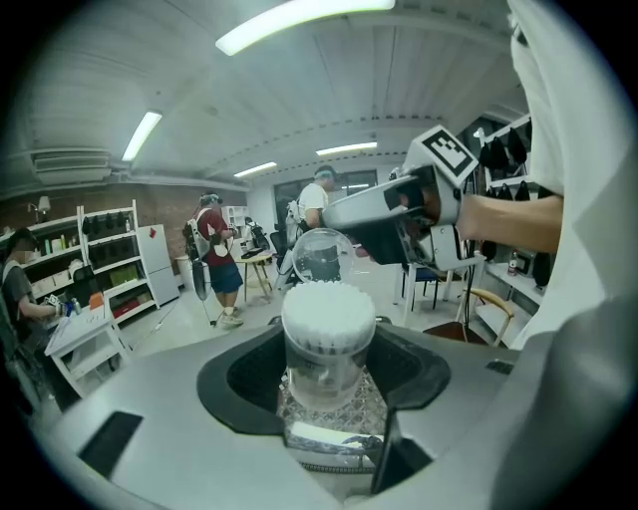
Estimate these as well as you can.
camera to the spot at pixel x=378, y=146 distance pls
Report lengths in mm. I'd estimate 3314 mm.
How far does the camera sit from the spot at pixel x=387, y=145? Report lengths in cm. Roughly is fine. The camera is 324 cm from the spot at pixel x=387, y=145.
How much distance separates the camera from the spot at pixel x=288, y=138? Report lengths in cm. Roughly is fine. Close to 258 cm.
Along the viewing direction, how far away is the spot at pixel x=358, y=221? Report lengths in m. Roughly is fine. Roughly 0.14 m.
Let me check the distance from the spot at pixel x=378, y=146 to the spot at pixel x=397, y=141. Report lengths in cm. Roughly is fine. About 52 cm apart.
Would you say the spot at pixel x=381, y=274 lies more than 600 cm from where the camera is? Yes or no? no
